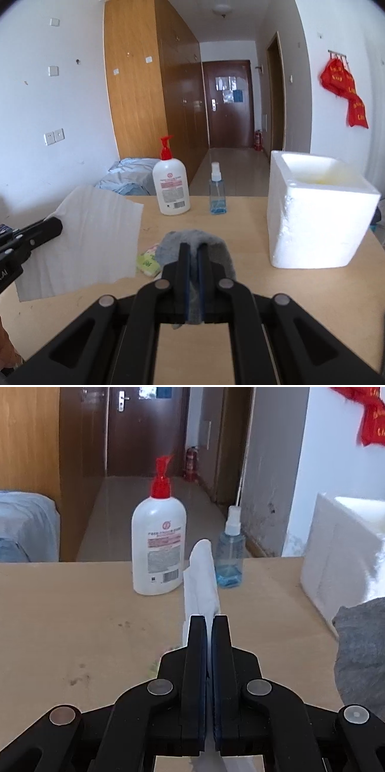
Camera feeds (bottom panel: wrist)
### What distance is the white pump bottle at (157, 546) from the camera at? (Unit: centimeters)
42.2cm

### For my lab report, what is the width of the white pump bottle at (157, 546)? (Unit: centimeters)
7.7cm

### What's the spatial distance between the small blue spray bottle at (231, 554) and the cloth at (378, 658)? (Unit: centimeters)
32.4cm

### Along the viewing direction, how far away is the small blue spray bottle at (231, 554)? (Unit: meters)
0.478m

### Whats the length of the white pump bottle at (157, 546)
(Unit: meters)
0.196m

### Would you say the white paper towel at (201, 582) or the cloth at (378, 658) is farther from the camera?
The cloth

